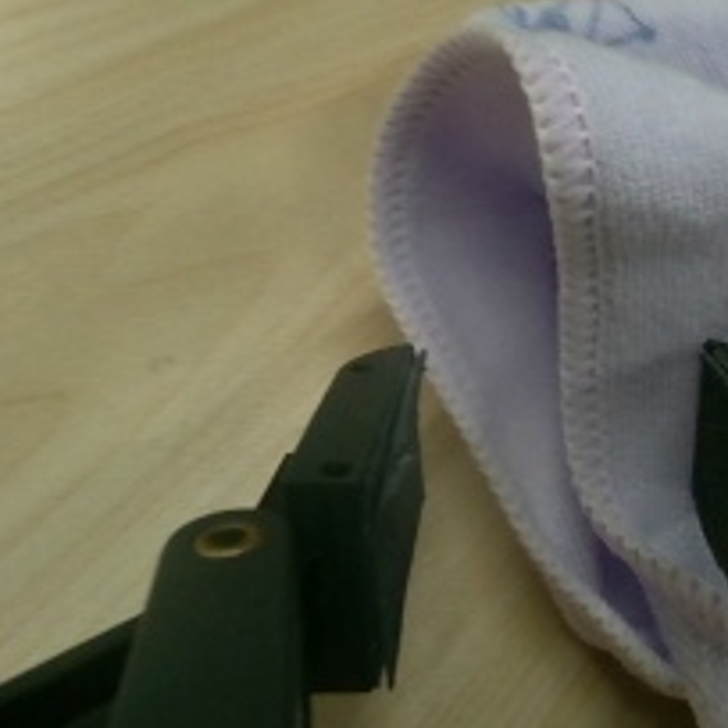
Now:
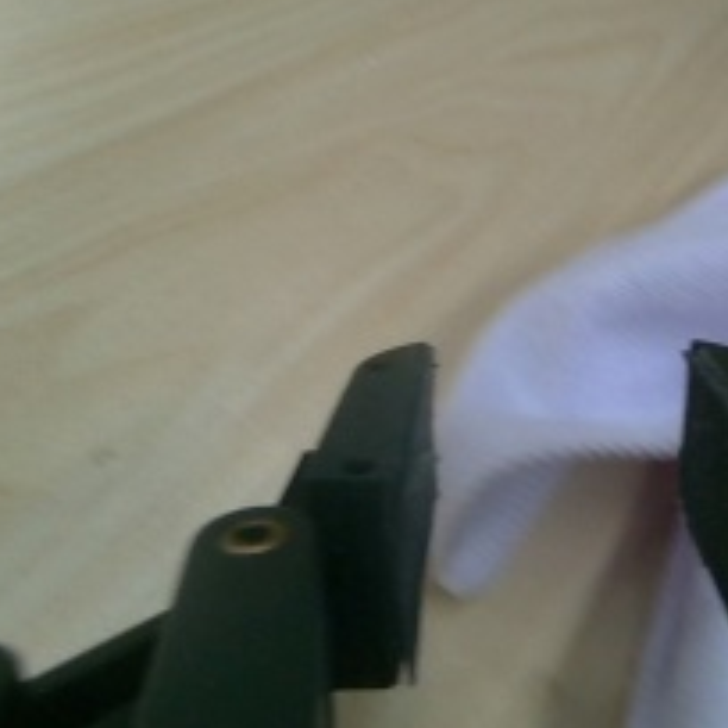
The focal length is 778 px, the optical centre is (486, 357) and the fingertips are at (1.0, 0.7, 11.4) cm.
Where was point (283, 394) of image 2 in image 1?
[349, 302]
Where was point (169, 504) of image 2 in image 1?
[232, 414]
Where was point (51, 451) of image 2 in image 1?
[109, 357]
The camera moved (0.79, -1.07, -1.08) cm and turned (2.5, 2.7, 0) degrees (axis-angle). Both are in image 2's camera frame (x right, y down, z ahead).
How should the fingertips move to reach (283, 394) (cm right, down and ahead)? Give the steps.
In image 1: (349, 302)
Lens distortion: small
With the camera's turn undone = (349, 302) rotated by (-2.5, -2.7, 0) degrees = (311, 336)
Disparity in y = 336 − 394 = -58 px
Pixels from centre = 336 − 357 = -21 px
Depth = (focal length × move down − pixels from centre × move ahead) / disparity = (778 × (-1.07) − (-21) × (-1.08)) / (-58) = (-832.46 − 22.68) / (-58) = -855.14 / (-58) = 14.7 cm
Right of the camera = (x − centre x) × depth / focal length = (283 − 486) × 14.7 / 778 = -3.8 cm
Down from the camera = (y − centre y) × depth / focal length = (394 − 357) × 14.7 / 778 = 0.7 cm
Offset = (right, down, depth) − fingertips = (-3.8, 0.7, 14.7) − (1.0, 0.7, 11.4) = (-4.8, 0.0, 3.3) cm
If I closed now, would that point be between the fingertips? no
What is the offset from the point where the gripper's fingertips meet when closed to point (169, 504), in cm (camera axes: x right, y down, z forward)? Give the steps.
In image 1: (232, 414)
Lens distortion: small
With the camera's turn undone = (232, 414) rotated by (-2.5, -2.7, 0) degrees = (190, 450)
Disparity in y = 450 − 504 = -54 px
Pixels from centre = 450 − 357 = 93 px
Depth = (focal length × move down − pixels from centre × move ahead) / disparity = (778 × (-1.07) − 93 × (-1.08)) / (-54) = (-832.46 − (-100.44)) / (-54) = -732.02 / (-54) = 13.6 cm
Right of the camera = (x − centre x) × depth / focal length = (169 − 486) × 13.6 / 778 = -5.5 cm
Down from the camera = (y − centre y) × depth / focal length = (504 − 357) × 13.6 / 778 = 2.6 cm
Offset = (right, down, depth) − fingertips = (-5.5, 2.6, 13.6) − (1.0, 0.7, 11.4) = (-6.5, 1.9, 2.2) cm
If I closed now, would that point be between the fingertips? no
